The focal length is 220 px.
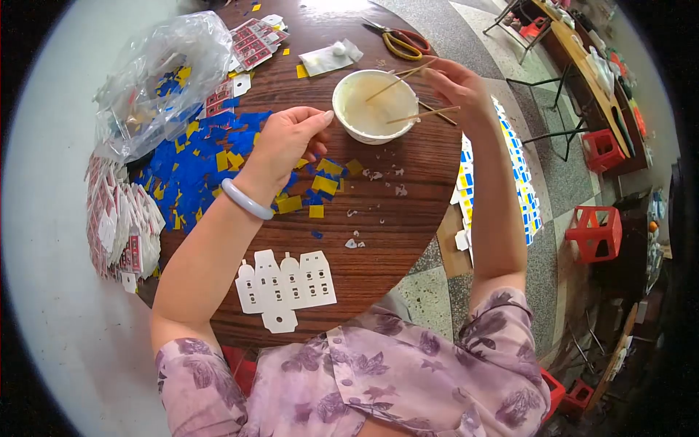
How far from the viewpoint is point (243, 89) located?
34.6 cm

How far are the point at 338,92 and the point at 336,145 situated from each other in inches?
3.31

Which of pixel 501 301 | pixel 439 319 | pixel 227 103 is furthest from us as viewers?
pixel 439 319

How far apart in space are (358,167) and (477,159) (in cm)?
17.8

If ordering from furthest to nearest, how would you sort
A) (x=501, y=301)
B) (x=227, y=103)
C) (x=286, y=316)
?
(x=227, y=103)
(x=286, y=316)
(x=501, y=301)

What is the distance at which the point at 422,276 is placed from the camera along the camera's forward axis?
1011 millimetres

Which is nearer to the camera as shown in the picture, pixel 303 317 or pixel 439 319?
pixel 303 317

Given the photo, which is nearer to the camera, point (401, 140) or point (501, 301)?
point (501, 301)

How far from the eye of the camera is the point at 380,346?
0.27 meters

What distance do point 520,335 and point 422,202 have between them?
0.785 feet

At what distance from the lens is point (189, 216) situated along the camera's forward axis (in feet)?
1.06

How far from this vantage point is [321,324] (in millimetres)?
312

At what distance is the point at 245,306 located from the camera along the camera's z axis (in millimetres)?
309

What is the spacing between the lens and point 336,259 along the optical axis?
0.32 metres

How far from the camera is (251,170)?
0.738 ft

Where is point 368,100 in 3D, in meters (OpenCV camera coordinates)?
(0.038, -0.183, 0.326)

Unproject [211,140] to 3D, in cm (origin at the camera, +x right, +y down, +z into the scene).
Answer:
(-23.9, -13.2, 33.6)

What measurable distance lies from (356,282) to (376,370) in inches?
5.24

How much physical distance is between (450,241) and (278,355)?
516 millimetres

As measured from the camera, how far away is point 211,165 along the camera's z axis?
331mm

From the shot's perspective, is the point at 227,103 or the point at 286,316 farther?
the point at 227,103

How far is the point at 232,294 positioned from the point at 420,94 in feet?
1.51

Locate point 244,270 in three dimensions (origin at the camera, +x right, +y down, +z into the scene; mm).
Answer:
(-156, 87, 315)
